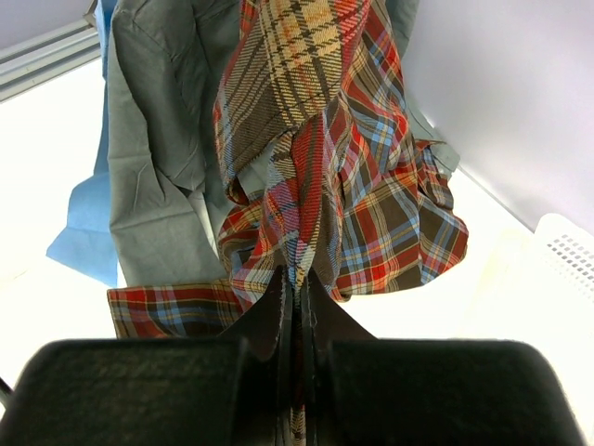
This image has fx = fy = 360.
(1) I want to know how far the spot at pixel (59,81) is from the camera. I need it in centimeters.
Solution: 53.5 cm
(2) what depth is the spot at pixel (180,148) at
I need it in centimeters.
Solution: 37.4 cm
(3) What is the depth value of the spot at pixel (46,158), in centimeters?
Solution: 48.2 cm
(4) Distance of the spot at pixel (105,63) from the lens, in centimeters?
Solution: 28.2 cm
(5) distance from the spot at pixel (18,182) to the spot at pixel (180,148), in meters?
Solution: 0.254 m
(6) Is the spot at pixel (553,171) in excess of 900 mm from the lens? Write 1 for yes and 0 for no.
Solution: 0
